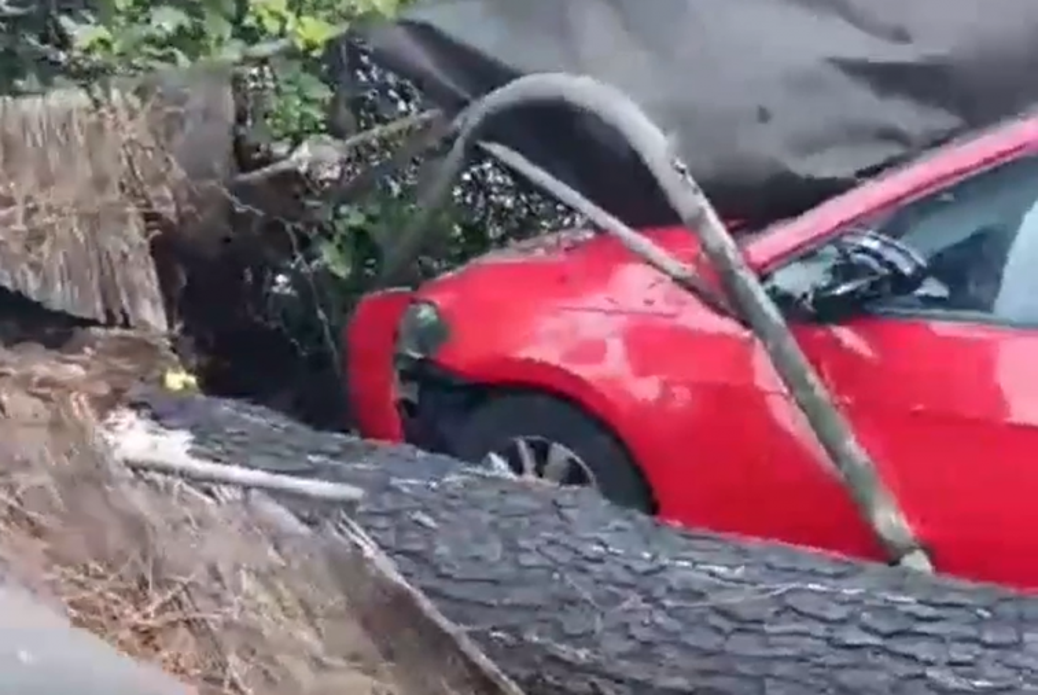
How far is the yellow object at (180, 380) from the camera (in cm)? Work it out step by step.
Edges: (162, 380), (197, 379)
True span ≈ 9.3 cm
Apparent span = √((197 − 162)² + (380 − 379)²) = 35 px
Focal length ≈ 2050 px
Depth = focal length × true span / apparent span = 2050 × 9.3 / 35 = 544.7 cm
